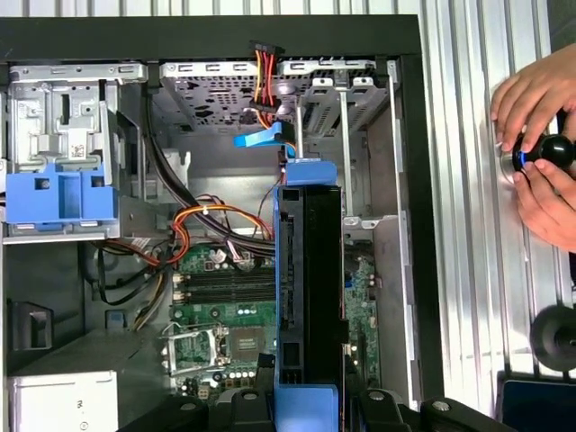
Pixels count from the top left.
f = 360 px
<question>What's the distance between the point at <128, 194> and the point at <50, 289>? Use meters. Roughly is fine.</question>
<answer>0.14 meters</answer>
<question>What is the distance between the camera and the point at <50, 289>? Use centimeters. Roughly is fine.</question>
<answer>34 centimeters</answer>
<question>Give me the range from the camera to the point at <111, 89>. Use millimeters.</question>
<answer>288 millimeters</answer>
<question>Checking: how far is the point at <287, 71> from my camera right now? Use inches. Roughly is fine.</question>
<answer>11 inches</answer>
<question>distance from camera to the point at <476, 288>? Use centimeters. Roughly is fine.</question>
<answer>47 centimeters</answer>
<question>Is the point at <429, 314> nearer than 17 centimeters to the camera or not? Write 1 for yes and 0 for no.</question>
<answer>0</answer>
